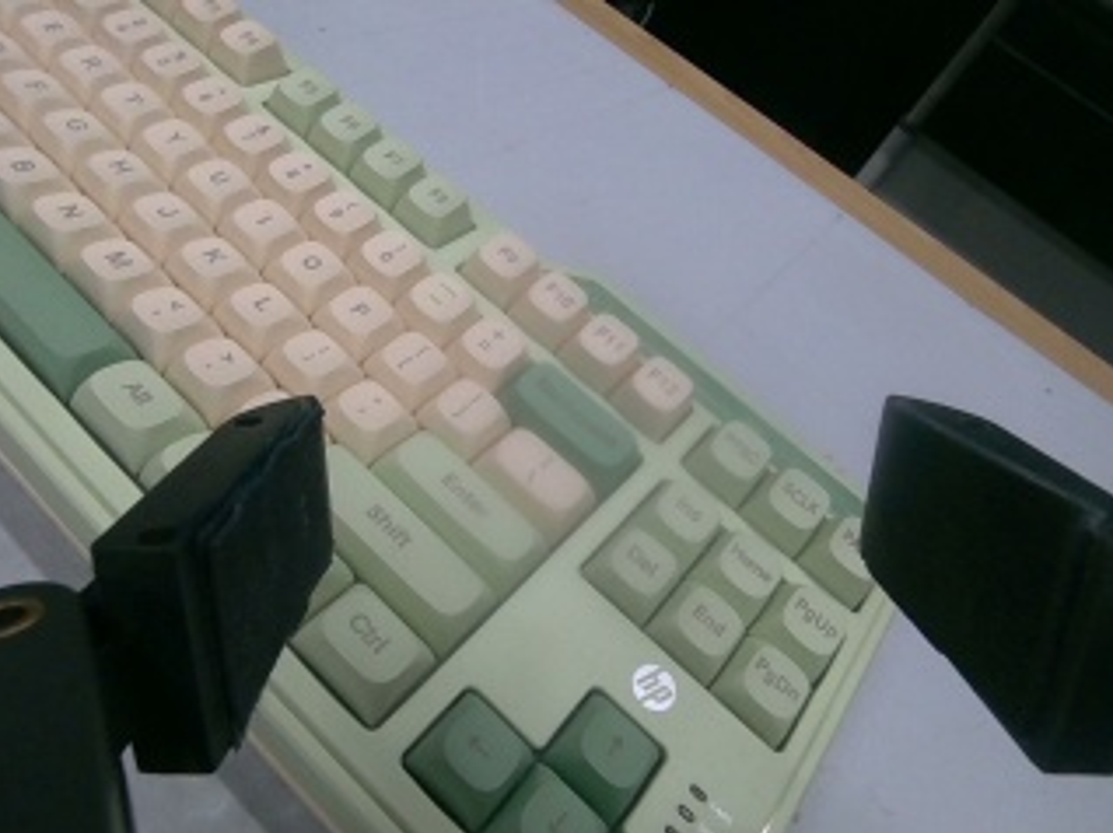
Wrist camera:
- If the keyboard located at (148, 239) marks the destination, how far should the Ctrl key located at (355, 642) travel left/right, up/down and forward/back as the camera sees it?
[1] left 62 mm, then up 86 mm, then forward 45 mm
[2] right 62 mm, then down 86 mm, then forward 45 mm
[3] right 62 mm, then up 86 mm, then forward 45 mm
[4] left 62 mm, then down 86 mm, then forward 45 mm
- [1]
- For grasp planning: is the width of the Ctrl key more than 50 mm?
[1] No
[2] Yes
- [1]
